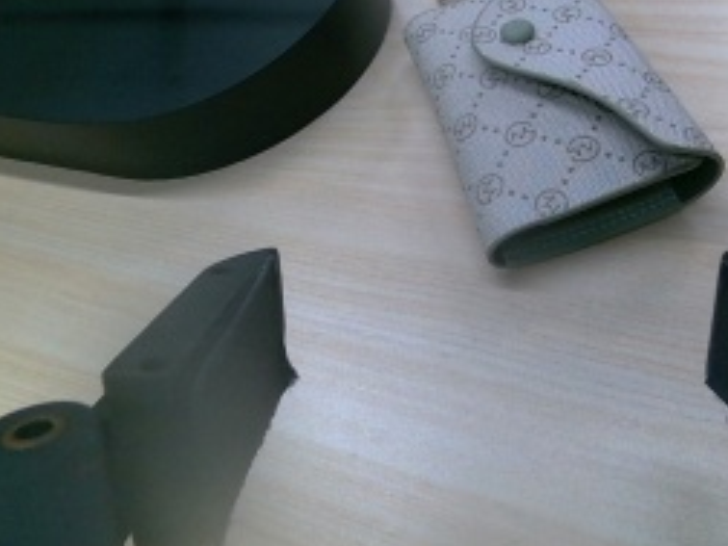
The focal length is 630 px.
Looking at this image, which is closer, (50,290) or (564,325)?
(564,325)

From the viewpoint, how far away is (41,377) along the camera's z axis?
0.671ft

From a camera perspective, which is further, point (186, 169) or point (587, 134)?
point (186, 169)

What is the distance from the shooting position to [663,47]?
0.198m

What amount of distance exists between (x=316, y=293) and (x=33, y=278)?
10.7cm

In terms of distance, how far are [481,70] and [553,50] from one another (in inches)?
0.88

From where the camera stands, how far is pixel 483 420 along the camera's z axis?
15.3cm

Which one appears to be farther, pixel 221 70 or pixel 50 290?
pixel 221 70

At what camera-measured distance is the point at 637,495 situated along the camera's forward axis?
0.436ft

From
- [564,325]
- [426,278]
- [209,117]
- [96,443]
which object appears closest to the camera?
[96,443]

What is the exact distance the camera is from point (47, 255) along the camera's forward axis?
234 millimetres

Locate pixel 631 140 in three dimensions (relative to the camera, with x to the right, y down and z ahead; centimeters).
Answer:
(7.0, -3.5, 15.6)

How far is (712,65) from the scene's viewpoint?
0.188 m

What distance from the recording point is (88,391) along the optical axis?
0.196 meters

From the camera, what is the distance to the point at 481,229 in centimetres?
16.5

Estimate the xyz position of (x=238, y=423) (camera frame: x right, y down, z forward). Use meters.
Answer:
(-0.016, 0.019, 0.085)

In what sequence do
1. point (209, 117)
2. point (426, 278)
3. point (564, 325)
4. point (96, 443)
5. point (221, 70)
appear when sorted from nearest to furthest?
point (96, 443), point (564, 325), point (426, 278), point (209, 117), point (221, 70)

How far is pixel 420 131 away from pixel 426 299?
0.216ft

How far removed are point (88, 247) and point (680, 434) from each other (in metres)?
0.197

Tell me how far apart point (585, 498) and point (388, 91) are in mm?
153

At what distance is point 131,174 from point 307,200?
7.3 cm

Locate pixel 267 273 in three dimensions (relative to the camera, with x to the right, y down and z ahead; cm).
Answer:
(-1.4, 0.0, 9.6)

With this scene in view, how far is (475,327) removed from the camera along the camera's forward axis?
16.7cm
